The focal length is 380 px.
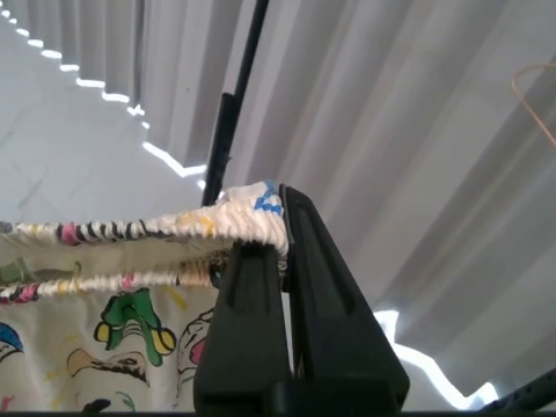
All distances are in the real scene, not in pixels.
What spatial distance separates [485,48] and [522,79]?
10.5 centimetres

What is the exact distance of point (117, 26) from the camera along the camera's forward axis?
170.1 cm

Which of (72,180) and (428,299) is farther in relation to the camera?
(72,180)

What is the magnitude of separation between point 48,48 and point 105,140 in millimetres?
904

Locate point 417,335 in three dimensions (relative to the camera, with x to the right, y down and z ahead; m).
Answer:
(0.439, 0.403, 1.231)

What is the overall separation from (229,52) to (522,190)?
0.984m

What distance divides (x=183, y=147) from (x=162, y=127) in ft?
0.484

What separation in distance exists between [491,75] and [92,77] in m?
1.883

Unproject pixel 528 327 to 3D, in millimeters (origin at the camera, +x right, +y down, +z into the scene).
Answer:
(650, 310, 1031)

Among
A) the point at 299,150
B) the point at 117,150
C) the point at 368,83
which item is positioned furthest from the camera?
the point at 117,150

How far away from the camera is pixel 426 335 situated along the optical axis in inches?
47.89

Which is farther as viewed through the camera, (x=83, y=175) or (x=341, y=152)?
(x=83, y=175)

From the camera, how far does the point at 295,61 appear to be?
1170 millimetres

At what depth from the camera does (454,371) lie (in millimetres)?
1205

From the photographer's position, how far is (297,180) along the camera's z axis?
1.319m

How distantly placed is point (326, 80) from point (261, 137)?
30.7 centimetres

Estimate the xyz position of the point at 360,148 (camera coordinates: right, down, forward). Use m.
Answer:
(0.243, -0.179, 1.149)

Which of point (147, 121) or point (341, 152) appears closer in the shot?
point (341, 152)

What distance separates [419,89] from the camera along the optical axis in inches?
39.19

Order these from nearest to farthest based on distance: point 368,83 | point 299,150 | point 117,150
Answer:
point 368,83 → point 299,150 → point 117,150

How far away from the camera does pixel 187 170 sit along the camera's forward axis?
1.637 meters

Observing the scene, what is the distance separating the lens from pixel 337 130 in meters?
1.180

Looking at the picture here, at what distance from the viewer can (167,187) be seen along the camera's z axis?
60.76 inches
